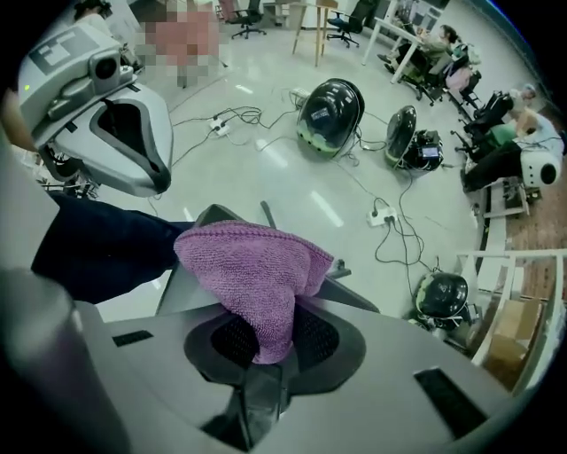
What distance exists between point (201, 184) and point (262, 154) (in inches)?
17.58

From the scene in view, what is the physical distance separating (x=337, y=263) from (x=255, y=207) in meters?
0.58

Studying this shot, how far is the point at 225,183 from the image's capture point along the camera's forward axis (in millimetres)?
788

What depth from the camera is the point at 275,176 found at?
0.79 metres

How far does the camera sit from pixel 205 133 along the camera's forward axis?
2.697 feet

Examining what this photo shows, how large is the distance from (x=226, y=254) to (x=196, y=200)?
0.90 meters

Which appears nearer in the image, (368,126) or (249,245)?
(249,245)

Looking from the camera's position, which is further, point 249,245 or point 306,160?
point 306,160

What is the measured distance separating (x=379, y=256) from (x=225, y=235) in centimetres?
94.1

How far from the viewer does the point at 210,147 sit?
81.2 cm

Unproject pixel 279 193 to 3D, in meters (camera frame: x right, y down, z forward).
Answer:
(-0.004, -0.204, 0.775)

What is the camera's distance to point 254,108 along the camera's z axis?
2.750 feet

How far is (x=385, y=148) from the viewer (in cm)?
71.8

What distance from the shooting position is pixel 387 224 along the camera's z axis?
0.74m

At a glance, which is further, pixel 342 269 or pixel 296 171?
pixel 296 171

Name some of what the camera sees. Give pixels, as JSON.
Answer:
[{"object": "crumpled purple cloth", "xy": [258, 270]}]

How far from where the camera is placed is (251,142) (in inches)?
31.85

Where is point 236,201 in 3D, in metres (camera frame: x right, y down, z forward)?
(-0.264, -0.161, 0.778)
